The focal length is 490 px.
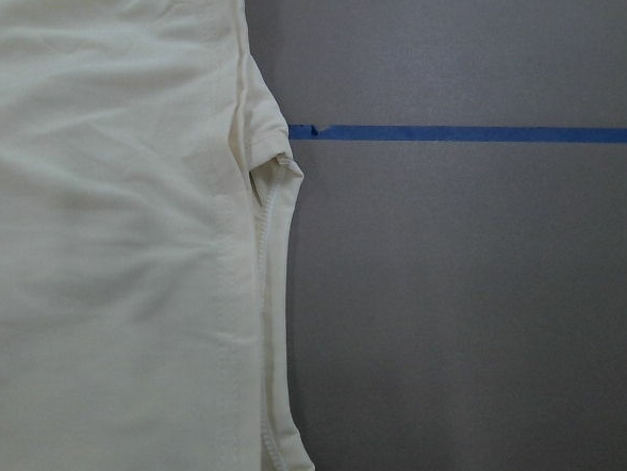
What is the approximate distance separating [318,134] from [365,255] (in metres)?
0.079

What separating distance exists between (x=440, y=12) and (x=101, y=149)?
0.753 ft

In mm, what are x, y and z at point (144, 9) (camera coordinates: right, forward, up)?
(-108, 313, 144)

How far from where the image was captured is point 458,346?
25.1 cm

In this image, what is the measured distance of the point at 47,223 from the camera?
0.848ft

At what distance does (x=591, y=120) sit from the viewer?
0.970 ft

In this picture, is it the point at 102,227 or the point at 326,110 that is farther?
the point at 326,110

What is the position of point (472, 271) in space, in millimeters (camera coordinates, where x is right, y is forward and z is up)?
(85, 264, -19)

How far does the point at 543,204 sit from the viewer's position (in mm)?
277

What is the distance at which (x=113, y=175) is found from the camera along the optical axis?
26.8 cm

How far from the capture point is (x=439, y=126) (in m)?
0.293

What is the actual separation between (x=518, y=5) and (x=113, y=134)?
10.70 inches

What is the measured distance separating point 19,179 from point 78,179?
1.20 inches

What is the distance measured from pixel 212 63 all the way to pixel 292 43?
0.176ft

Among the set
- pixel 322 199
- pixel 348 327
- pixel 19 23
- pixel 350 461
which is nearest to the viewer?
pixel 350 461

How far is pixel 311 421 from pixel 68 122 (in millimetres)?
209

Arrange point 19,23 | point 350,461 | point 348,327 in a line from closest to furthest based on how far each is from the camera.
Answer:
point 350,461, point 348,327, point 19,23

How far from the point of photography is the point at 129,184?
0.876 feet

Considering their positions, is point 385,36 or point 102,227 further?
point 385,36

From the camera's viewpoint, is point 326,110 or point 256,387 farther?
point 326,110

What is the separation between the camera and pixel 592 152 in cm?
28.8

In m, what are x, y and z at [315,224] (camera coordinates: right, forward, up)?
(0.001, 0.272, 0.006)

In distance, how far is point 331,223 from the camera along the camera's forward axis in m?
0.272
